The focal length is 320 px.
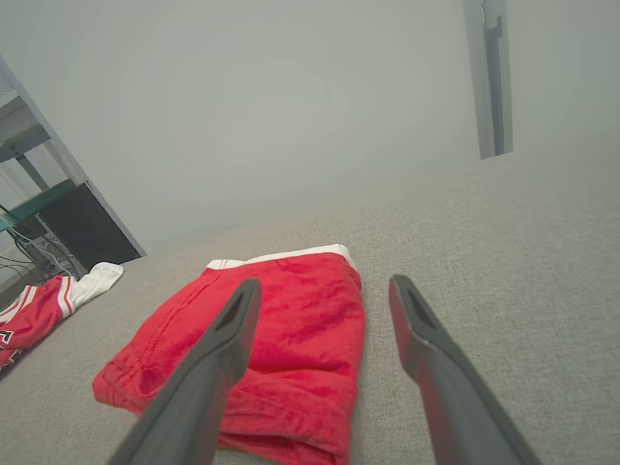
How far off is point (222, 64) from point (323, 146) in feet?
0.856

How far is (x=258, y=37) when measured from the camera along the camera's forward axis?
646 mm

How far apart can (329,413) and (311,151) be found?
0.646m

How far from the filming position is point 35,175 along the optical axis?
1.702 metres

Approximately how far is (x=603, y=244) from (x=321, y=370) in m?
0.215

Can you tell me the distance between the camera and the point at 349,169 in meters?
0.744

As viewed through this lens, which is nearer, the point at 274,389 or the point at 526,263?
the point at 274,389

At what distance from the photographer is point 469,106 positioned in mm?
644

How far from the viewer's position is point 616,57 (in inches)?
22.06

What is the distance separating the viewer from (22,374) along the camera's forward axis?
359 millimetres

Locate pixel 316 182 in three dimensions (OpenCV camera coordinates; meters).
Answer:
(0.014, -0.117, 0.774)

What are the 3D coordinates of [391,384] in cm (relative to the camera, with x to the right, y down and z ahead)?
(4.9, 9.1, 18.3)

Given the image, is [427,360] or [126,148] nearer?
[427,360]

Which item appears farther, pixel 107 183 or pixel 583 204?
pixel 107 183

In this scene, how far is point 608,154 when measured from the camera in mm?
313

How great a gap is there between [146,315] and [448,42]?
0.667 m

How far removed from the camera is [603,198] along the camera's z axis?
25.5 cm

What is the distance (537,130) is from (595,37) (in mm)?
173

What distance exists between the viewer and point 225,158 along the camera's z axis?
2.556 feet

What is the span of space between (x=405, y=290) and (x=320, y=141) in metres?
0.662

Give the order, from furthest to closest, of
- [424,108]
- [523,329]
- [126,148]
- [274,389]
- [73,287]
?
[126,148]
[424,108]
[73,287]
[523,329]
[274,389]

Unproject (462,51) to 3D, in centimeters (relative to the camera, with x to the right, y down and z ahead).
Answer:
(28.1, -33.4, 60.1)

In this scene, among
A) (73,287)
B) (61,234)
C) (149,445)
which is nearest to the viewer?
(149,445)
